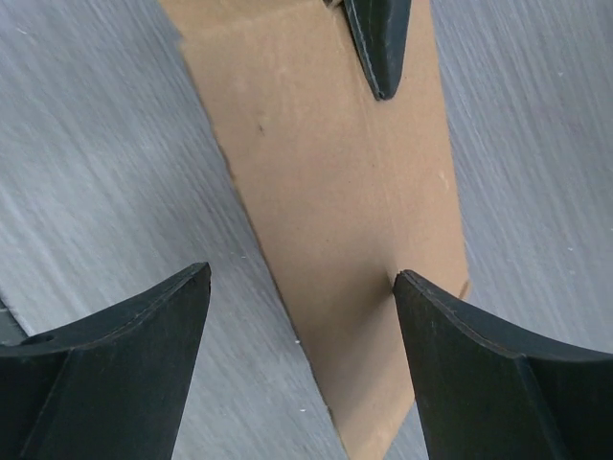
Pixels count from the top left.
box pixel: [335, 192]
